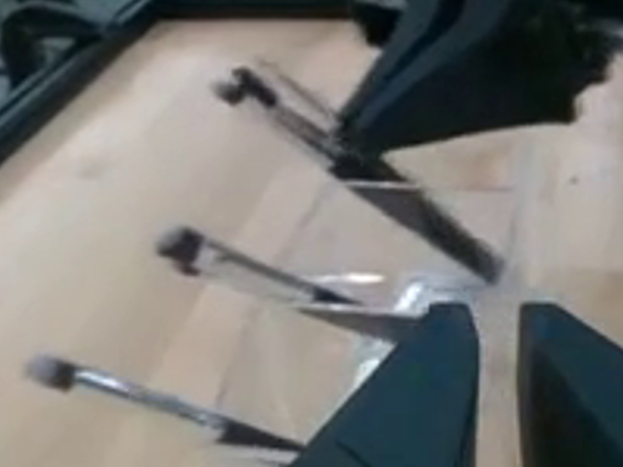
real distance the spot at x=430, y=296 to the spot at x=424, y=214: 2.4 inches.
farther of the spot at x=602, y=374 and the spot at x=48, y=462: The spot at x=48, y=462.
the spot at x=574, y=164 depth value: 18.7 inches.
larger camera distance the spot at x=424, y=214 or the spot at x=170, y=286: The spot at x=170, y=286.
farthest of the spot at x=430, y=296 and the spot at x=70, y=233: The spot at x=70, y=233.
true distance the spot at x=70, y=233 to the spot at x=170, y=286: 3.0 inches.
